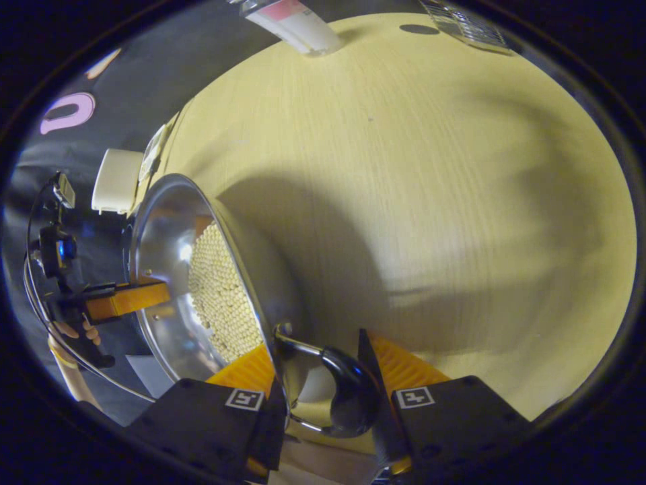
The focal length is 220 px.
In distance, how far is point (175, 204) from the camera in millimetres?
189

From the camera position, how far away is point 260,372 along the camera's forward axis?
0.09 metres

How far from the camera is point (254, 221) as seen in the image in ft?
0.66

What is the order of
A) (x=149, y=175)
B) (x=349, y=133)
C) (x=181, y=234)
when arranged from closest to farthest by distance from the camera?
1. (x=349, y=133)
2. (x=181, y=234)
3. (x=149, y=175)

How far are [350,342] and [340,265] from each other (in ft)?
0.22

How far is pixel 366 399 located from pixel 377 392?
0.01 metres

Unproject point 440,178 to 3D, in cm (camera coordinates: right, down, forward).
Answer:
(7.7, -4.9, 12.2)

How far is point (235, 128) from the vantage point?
232 mm

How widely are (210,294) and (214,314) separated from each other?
2.9 cm

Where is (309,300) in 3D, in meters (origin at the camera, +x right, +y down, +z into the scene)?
(-0.011, 0.052, 0.166)

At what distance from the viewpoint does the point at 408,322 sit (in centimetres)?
12.7

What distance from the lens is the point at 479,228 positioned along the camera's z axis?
0.358 feet

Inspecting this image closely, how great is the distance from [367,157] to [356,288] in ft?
0.36

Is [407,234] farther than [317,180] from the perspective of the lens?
No

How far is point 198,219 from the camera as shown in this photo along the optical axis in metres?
0.22

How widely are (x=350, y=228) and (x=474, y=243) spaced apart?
0.09 m

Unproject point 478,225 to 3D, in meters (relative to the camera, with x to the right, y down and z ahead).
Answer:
(0.097, -0.013, 0.110)

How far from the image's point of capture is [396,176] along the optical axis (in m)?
0.14

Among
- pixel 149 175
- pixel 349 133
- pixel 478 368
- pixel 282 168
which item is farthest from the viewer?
pixel 149 175

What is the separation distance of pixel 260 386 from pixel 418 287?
4.40 inches

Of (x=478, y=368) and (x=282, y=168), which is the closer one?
(x=478, y=368)

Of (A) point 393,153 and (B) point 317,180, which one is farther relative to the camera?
(B) point 317,180

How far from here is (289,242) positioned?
17.8 centimetres
